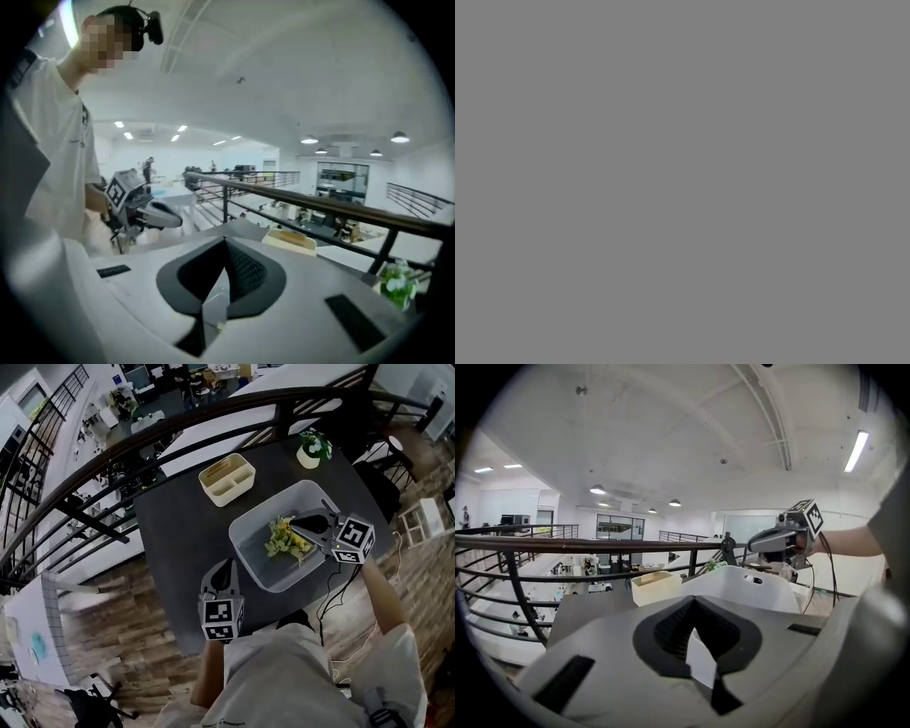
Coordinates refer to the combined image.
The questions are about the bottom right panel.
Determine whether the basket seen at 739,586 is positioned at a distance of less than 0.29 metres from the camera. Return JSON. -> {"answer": false}
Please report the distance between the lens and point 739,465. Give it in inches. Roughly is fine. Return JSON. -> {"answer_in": 115}
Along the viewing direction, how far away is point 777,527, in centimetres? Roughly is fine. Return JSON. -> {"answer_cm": 22}
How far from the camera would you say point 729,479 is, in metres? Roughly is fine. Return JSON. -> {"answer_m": 3.66}
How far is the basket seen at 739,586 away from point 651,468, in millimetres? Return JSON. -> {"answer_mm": 4621}
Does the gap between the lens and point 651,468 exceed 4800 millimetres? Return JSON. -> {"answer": false}
